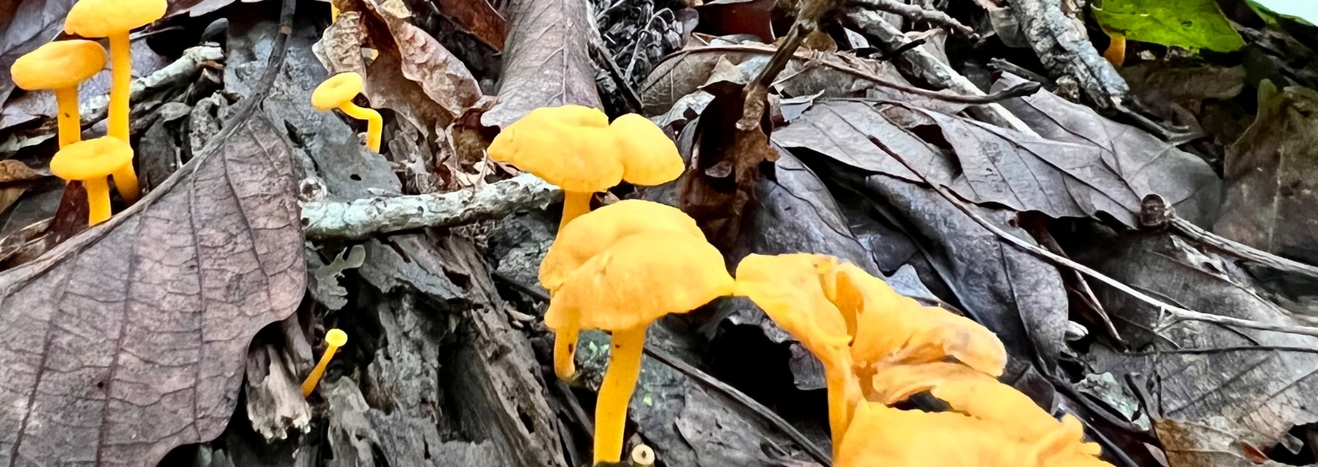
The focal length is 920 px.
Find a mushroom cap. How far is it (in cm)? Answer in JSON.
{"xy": [640, 282], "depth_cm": 11.4}
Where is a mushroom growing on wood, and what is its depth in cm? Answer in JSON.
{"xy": [805, 319], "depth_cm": 11.8}
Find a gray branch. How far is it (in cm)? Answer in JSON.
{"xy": [423, 209], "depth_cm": 17.1}
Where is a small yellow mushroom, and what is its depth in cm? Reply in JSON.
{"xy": [61, 78], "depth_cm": 16.4}
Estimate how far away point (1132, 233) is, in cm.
19.9
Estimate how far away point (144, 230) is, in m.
0.153
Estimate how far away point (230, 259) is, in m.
0.151
